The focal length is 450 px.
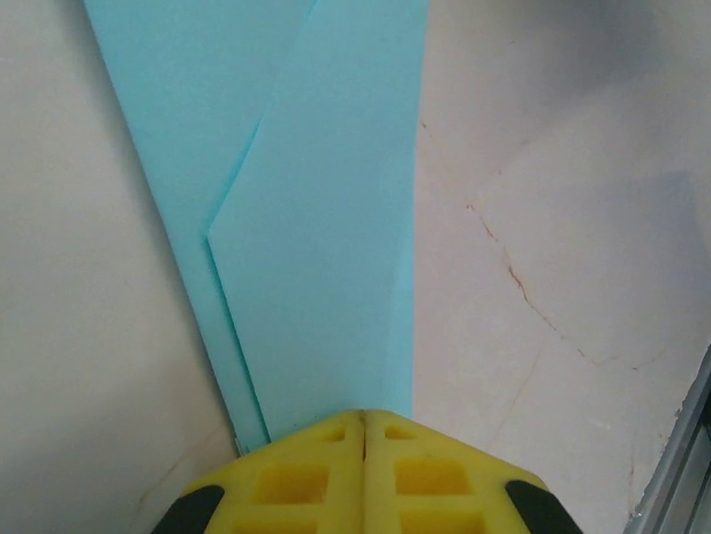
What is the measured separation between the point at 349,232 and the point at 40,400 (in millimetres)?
59

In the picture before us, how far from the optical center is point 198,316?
0.076 meters

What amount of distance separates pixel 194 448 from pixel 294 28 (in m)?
0.078

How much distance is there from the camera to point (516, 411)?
0.425 feet

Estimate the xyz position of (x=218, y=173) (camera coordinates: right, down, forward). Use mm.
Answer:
(-23, -16, 77)

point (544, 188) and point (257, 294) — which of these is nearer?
point (257, 294)

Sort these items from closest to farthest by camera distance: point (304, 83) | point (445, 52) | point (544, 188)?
1. point (304, 83)
2. point (445, 52)
3. point (544, 188)

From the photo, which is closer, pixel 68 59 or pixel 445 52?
pixel 68 59

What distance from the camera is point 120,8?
6.8cm

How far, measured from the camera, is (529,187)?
0.133 m

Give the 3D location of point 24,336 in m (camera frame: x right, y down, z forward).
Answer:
(-0.046, 0.010, 0.062)

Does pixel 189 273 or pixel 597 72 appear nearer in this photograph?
pixel 189 273

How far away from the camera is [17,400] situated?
0.062 metres

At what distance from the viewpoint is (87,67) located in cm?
6.6

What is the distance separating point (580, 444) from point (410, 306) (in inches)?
3.69

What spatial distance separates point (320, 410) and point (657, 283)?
0.555 feet

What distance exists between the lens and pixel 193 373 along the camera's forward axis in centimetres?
7.6

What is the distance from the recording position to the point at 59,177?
0.064 meters

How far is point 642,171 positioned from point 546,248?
3.05 inches

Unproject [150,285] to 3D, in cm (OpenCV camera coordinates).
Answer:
(-3.3, 0.3, 7.2)

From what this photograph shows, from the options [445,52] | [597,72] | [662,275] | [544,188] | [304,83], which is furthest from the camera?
[662,275]

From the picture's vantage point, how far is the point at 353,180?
94 mm

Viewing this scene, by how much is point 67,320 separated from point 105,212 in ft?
0.054
